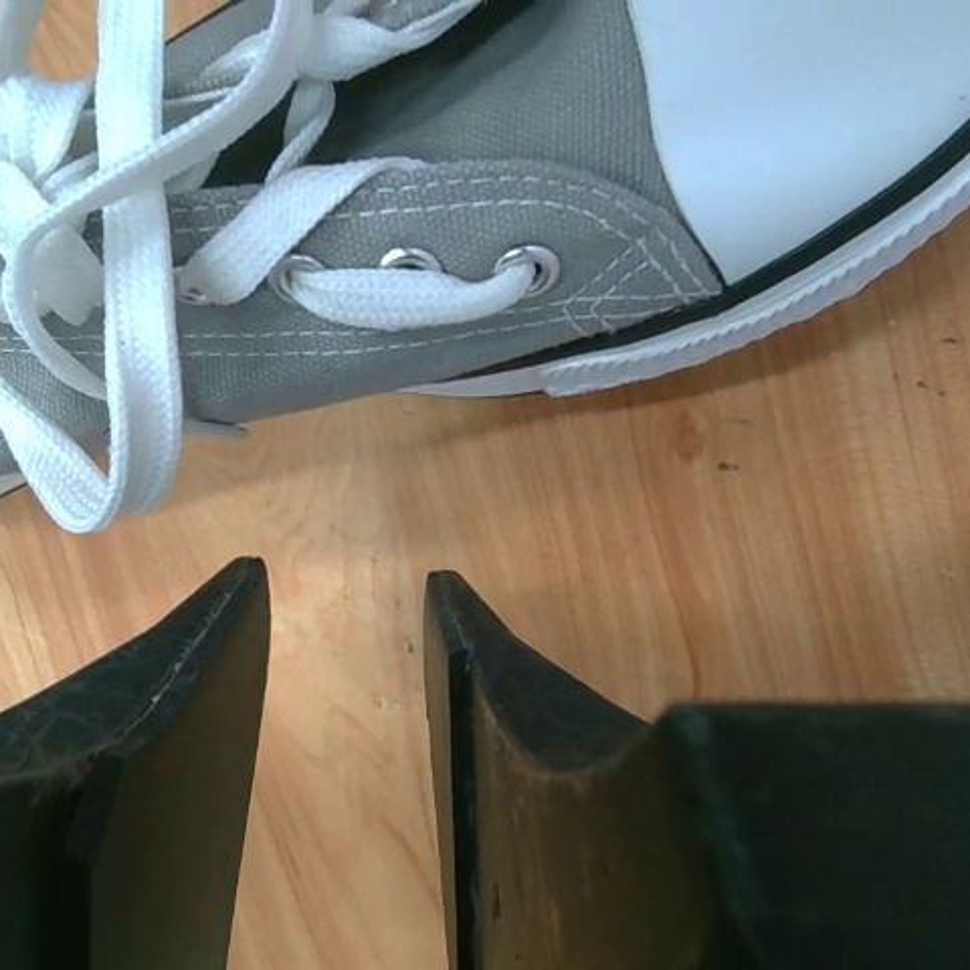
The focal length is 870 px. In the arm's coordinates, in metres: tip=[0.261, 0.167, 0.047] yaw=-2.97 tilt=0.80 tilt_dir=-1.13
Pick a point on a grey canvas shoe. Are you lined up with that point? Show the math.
Grey canvas shoe: pixel (447, 197)
Spot straight below the gripper: (398, 545)
Offset right in the image ≈ 0.022 m
Offset up in the image ≈ 0.059 m
Image right, in the arm's axes = (cos(yaw), sin(yaw)) = (cos(-2.97), sin(-2.97)) = (-0.985, -0.171)
Image up, in the arm's axes = (-sin(yaw), cos(yaw)) = (0.171, -0.985)
Move = offset right × image right + offset up × image up = 0.022 × (-0.985, -0.171) + 0.059 × (0.171, -0.985) = (-0.012, -0.062) m
Target = tip + move = (0.261, 0.167) + (-0.012, -0.062) = (0.249, 0.105) m
Length of the move = √((-0.012)² + (-0.062)²) = 0.063 m
Lined up (within 0.02 m)? 0.063 ≥ 0.02, so no
